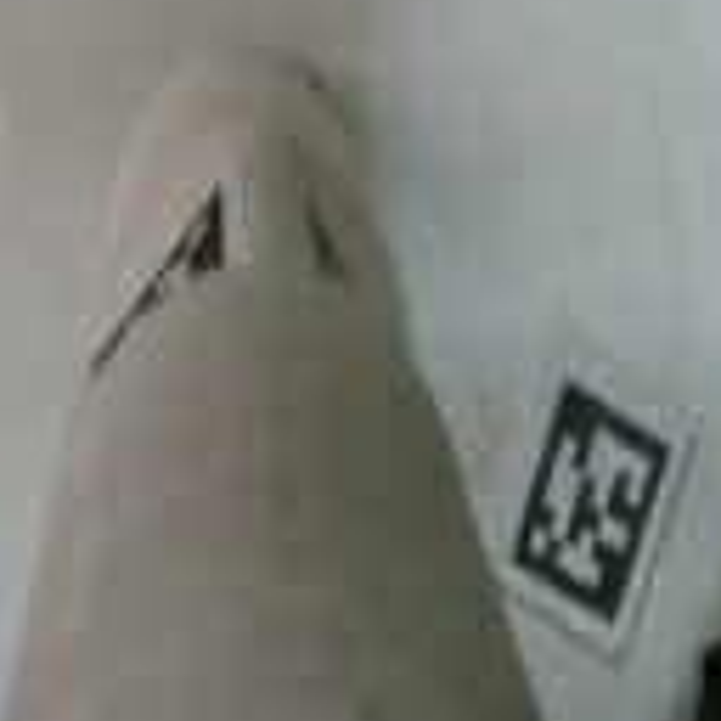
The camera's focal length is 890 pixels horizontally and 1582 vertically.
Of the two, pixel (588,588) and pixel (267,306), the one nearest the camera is pixel (267,306).
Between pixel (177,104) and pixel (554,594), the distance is 8 cm.
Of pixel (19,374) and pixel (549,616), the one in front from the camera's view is pixel (19,374).
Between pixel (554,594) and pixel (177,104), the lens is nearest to pixel (177,104).
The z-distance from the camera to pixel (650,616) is 16 cm.
